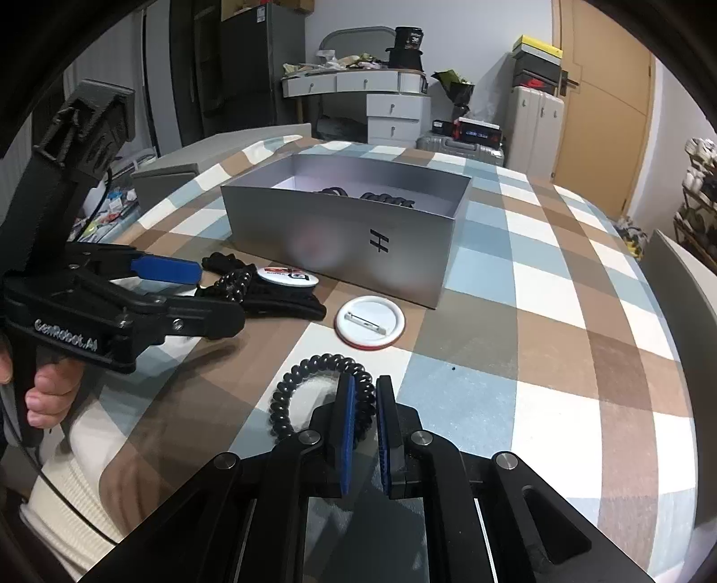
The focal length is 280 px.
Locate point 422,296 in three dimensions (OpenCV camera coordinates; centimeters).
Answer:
(3.6, -1.0, 17.5)

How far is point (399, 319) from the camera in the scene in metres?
0.17

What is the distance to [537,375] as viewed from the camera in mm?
139

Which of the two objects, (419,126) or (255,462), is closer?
(255,462)

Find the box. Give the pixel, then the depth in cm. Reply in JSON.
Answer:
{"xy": [340, 233], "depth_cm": 17.0}

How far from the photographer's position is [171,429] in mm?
114

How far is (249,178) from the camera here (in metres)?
0.21

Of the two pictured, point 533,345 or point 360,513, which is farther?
point 533,345

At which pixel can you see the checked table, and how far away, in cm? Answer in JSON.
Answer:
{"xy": [559, 314], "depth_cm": 17.4}

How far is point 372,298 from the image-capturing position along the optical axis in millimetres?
179

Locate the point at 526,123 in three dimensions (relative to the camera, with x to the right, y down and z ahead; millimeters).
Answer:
(883, -1035, 1066)

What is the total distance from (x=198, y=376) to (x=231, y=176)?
42.6cm

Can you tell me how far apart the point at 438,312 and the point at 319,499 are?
13.1 cm

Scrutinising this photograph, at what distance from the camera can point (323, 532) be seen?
8.6 centimetres

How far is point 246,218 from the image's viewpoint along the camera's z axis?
19.8cm

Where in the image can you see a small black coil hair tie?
(287, 385)

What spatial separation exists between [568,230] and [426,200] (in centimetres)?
22.2

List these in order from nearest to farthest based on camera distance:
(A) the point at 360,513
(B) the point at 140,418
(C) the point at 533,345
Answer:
(A) the point at 360,513 → (B) the point at 140,418 → (C) the point at 533,345

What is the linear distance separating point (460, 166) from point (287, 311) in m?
0.44

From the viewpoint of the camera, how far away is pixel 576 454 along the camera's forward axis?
101 millimetres
